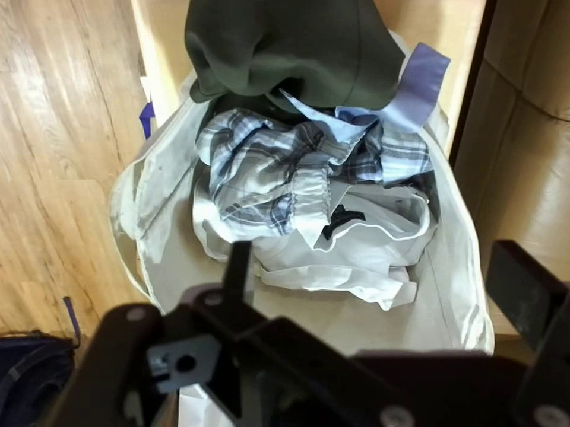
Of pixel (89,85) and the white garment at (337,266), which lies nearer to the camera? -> white garment at (337,266)
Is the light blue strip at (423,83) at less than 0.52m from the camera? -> Yes
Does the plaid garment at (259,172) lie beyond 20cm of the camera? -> Yes
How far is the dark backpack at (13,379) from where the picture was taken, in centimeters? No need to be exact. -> 161
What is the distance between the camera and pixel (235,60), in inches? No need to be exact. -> 11
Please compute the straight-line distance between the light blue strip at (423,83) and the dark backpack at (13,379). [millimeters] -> 1837
